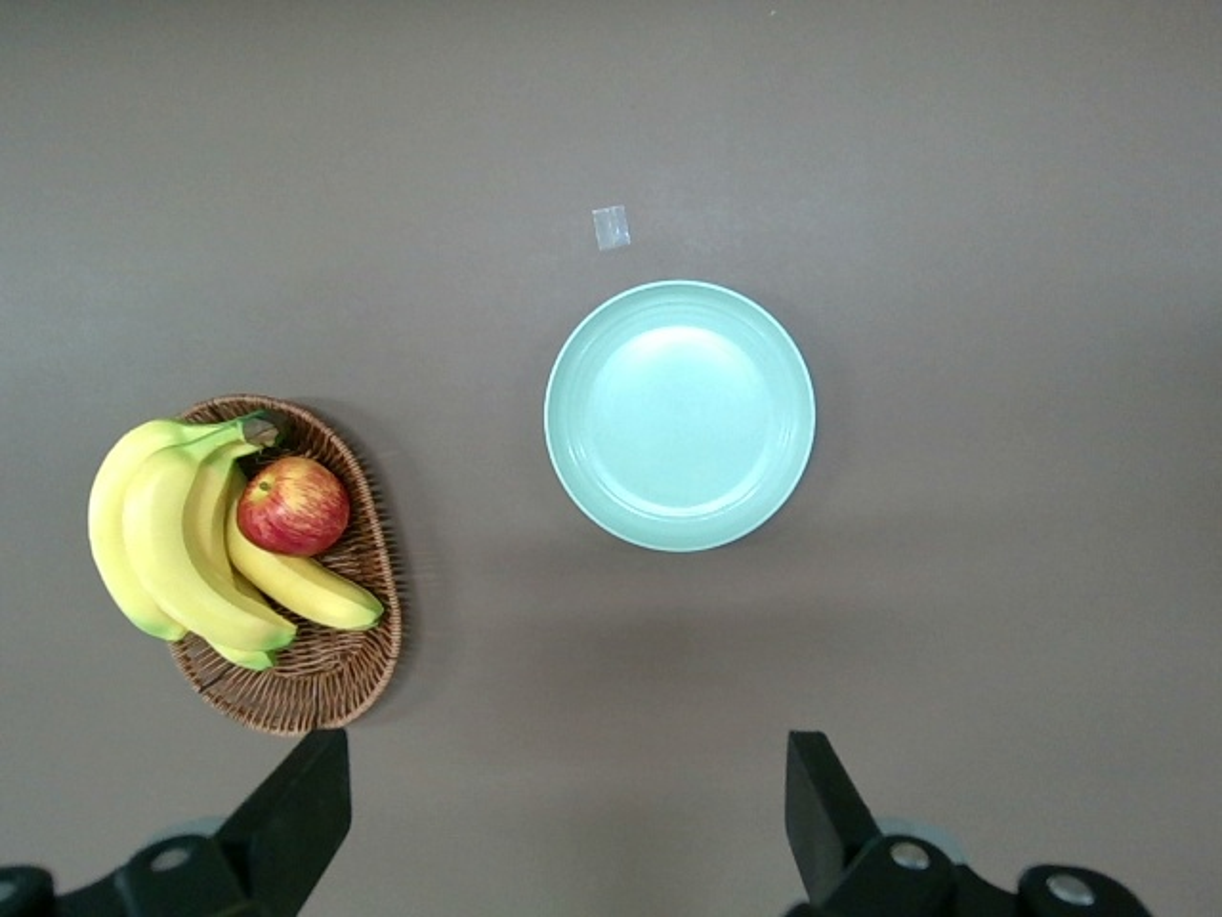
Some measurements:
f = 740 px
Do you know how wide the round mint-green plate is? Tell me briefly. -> I'd say 19.6 cm.
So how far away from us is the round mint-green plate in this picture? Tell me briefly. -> I'd say 55.4 cm.
